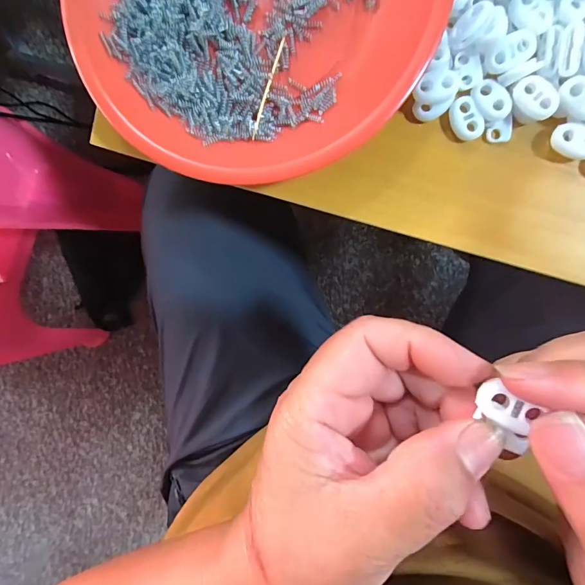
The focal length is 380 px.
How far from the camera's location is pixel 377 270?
0.74 meters

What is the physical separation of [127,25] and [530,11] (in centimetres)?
20.7

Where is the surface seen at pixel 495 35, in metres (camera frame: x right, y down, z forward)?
(0.097, -0.123, 0.181)

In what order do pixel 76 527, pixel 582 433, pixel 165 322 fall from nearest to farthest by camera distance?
pixel 582 433 → pixel 165 322 → pixel 76 527

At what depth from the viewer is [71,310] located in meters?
0.86

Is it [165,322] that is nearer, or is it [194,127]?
[194,127]

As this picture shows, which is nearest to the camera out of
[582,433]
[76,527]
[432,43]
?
[582,433]

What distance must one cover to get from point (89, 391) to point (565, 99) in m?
0.96

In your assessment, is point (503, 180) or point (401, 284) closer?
point (503, 180)

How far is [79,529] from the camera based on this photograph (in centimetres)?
91.1

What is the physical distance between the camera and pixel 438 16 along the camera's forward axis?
0.17 m

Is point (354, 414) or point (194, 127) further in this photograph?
point (194, 127)

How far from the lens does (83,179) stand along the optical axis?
0.52 m

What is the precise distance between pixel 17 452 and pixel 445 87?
45.16 inches

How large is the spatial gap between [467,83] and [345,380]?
168 millimetres

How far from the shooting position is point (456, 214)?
0.21 metres

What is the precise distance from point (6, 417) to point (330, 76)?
1086 millimetres

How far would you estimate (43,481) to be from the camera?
0.92m

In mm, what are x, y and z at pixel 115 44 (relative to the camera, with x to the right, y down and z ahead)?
(-98, -137, 209)

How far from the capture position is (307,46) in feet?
0.68

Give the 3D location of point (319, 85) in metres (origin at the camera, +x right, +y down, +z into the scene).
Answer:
(0.015, -0.114, 0.208)

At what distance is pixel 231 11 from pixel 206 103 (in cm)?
5.1

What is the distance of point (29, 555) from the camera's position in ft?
3.07
